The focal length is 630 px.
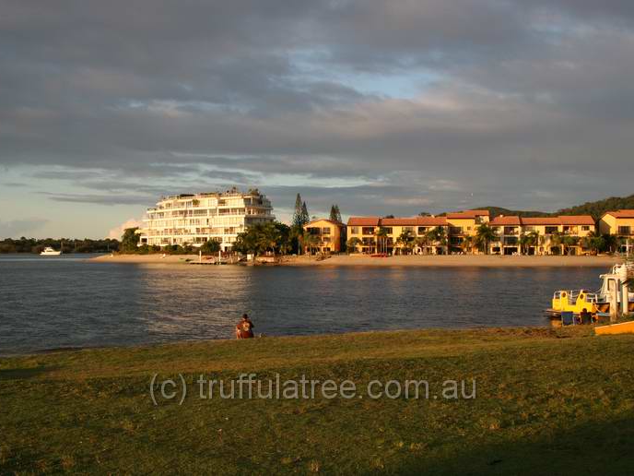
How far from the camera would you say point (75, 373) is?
16.1m

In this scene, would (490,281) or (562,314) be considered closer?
(562,314)

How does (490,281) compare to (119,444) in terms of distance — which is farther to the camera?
(490,281)

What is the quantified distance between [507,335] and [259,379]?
533 inches

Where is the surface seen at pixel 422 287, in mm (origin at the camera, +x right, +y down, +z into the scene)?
(11195, 5236, 66683)

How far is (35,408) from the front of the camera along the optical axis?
10.5 metres

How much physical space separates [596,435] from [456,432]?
1.82m

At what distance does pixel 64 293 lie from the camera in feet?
199

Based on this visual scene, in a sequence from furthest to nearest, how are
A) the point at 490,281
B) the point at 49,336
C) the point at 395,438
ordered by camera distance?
the point at 490,281, the point at 49,336, the point at 395,438

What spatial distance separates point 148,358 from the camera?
19.1 m

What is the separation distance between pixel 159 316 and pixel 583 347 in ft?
97.1

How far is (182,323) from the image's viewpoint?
121 feet

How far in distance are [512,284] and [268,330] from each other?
4361cm

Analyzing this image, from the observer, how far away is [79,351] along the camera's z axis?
74.4 ft

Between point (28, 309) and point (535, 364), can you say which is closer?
point (535, 364)

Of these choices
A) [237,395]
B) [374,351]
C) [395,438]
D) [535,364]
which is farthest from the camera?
[374,351]

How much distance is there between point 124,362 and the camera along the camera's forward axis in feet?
59.3

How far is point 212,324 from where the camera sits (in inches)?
1433

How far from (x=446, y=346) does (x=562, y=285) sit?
2126 inches

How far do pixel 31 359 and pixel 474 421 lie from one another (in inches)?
611

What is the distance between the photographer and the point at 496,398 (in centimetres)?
1040

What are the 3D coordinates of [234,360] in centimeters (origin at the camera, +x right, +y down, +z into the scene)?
(-230, 340, 1747)

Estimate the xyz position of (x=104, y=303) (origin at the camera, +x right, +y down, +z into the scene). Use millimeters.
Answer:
(-17165, 5255, 50662)
